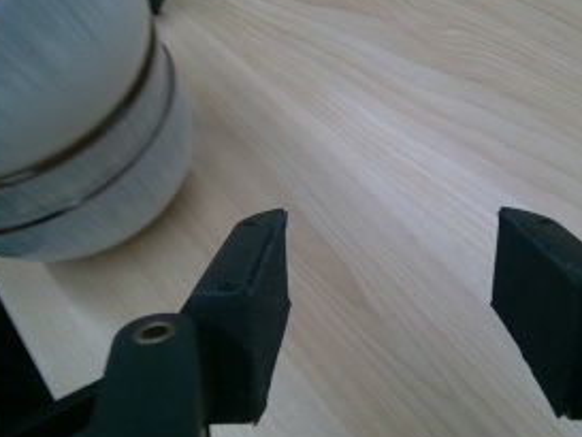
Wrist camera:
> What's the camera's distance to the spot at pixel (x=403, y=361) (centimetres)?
Around 18.8 cm.
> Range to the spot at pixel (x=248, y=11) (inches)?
12.4 in or so.
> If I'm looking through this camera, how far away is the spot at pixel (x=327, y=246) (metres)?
0.220 m.
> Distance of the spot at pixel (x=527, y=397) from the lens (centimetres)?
It's 17.2 cm away.
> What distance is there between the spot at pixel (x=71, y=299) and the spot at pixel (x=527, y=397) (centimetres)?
It comes to 20.5 cm.
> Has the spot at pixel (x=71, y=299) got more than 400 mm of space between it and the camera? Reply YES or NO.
NO
